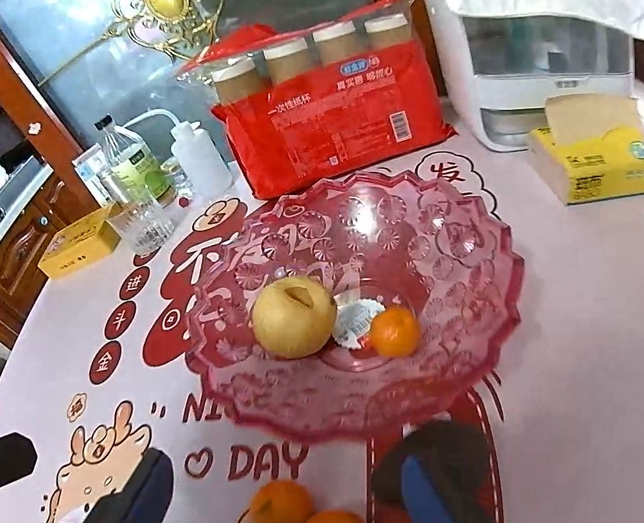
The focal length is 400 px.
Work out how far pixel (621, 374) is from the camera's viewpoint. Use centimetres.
The depth is 24.3 cm.

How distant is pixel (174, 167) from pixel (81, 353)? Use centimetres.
Straight line: 33.5 cm.

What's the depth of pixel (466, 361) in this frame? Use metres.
Approximately 0.240 m.

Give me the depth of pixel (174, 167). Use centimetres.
Looks like 62.4 cm.

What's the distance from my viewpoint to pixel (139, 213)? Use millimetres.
Its depth is about 558 mm.

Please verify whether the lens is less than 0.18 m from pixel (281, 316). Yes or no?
No

